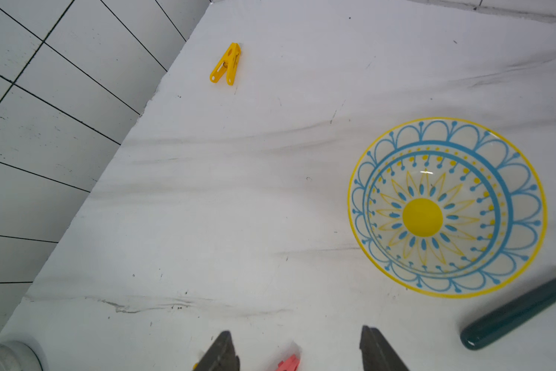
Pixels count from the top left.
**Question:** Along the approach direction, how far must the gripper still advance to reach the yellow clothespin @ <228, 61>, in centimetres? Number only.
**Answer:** 29.0

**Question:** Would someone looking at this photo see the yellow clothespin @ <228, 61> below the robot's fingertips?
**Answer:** no

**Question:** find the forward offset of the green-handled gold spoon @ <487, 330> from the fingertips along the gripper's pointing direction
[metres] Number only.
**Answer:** 0.056

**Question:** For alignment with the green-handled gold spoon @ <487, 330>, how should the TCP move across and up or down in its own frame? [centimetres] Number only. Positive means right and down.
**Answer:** 14.0, 7.1

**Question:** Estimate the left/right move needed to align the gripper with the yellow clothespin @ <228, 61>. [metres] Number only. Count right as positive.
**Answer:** -0.076

